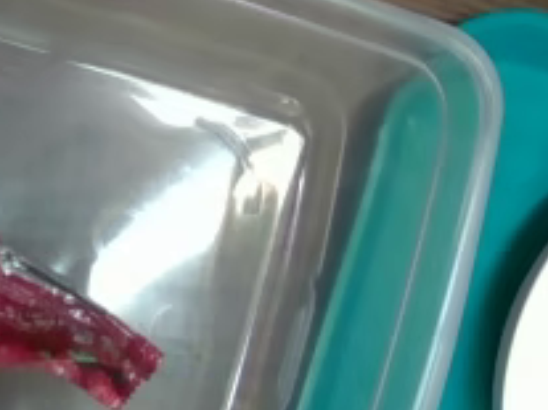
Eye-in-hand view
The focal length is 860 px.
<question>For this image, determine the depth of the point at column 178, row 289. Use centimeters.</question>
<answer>29.9 centimeters</answer>
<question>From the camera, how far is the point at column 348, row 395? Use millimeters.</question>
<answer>304 millimeters</answer>
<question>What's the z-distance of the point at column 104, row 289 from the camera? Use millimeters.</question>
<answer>291 millimeters</answer>
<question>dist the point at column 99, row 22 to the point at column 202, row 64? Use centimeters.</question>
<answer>3.8 centimeters</answer>
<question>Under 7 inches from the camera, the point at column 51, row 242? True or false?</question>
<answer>false</answer>
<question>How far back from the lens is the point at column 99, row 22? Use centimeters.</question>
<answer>28.7 centimeters</answer>
